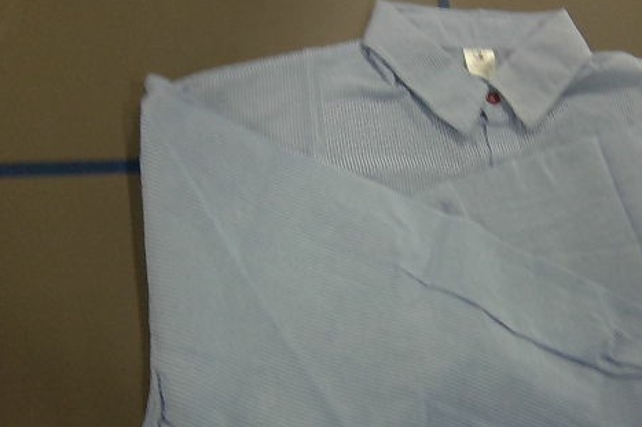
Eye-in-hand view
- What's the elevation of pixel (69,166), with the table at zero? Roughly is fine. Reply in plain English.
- Measured up from the table, pixel (69,166) is at 0 centimeters.
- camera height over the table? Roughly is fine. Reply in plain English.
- The lens's height over the table is 41 centimeters.
